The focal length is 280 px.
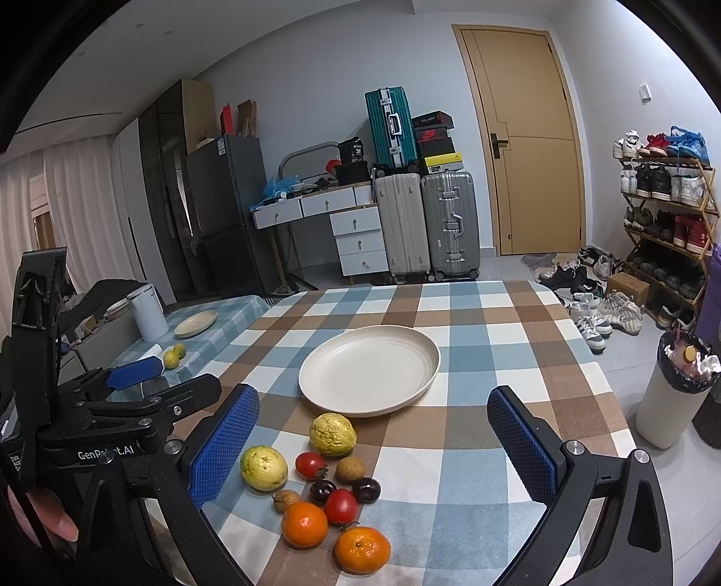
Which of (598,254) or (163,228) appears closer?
(598,254)

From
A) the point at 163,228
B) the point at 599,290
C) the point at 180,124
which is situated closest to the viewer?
the point at 599,290

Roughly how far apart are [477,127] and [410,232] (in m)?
1.177

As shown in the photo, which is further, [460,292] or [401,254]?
[401,254]

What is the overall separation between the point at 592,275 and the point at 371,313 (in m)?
1.936

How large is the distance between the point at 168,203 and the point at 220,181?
0.827 metres

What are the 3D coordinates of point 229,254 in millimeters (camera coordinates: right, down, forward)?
(-1228, -483, 2093)

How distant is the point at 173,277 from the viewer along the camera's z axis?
2416 millimetres

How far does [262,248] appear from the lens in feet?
7.073

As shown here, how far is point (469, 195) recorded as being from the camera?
1.623 m

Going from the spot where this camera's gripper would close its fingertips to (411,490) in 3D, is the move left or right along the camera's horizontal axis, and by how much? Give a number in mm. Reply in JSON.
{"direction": "right", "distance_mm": 34}

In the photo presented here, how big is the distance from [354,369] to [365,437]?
128mm

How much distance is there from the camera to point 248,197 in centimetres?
196.0

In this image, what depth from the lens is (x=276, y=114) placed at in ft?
6.473

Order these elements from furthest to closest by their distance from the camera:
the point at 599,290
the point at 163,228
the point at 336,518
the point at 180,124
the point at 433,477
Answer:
the point at 163,228, the point at 180,124, the point at 599,290, the point at 433,477, the point at 336,518

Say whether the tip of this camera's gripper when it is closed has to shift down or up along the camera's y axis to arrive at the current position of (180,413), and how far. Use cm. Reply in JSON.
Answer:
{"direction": "down", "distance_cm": 1.9}

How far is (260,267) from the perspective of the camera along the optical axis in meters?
2.135

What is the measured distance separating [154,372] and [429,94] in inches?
99.12

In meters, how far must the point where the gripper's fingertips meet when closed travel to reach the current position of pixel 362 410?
0.179

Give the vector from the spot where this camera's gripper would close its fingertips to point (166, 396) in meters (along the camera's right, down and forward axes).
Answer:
(-0.113, 0.009, -0.016)

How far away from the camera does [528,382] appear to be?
0.309 m

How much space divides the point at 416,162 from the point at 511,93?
122.8 centimetres

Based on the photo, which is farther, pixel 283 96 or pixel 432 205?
pixel 283 96

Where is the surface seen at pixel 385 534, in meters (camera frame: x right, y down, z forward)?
(0.011, 0.189, 0.178)

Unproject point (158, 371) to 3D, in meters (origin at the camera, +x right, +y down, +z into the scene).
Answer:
(-0.198, 0.055, 0.194)

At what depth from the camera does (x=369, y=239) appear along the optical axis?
1901mm

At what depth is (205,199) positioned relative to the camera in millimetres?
1914
